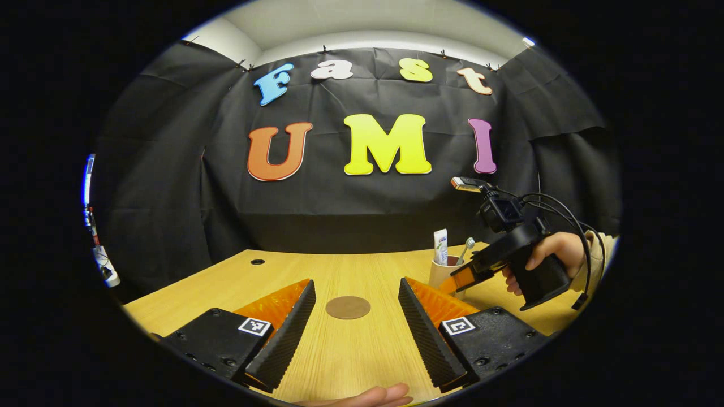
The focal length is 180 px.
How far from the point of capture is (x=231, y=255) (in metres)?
0.621

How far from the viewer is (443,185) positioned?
675 millimetres

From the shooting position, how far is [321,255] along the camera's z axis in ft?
2.154

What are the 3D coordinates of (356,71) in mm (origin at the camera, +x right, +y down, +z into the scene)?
(-13, -776, 667)

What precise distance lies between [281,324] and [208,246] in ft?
2.606

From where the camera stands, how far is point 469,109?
0.654 m

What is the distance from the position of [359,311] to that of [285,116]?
0.842 metres

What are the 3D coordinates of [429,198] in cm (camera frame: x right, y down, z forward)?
(27.9, -3.7, 67.2)

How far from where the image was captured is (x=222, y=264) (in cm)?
46.8

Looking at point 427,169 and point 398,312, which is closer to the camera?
point 398,312

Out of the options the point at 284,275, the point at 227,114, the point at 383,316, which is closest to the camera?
the point at 383,316

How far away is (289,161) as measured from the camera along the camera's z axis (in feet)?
2.149

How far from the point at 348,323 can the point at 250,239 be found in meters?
0.602

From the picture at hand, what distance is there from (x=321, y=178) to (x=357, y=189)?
0.477 ft

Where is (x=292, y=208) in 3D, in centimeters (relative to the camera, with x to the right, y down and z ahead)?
(-25.1, 0.5, 65.0)

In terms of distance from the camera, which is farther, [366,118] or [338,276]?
[366,118]

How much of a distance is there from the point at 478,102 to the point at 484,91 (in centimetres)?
12.9

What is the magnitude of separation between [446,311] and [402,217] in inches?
23.65

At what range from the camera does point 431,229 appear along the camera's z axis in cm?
69.3

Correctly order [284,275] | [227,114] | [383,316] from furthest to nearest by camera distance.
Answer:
1. [227,114]
2. [284,275]
3. [383,316]

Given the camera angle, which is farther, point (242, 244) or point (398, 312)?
point (242, 244)

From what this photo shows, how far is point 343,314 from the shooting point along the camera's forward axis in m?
0.283

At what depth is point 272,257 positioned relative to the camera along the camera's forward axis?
1.965ft
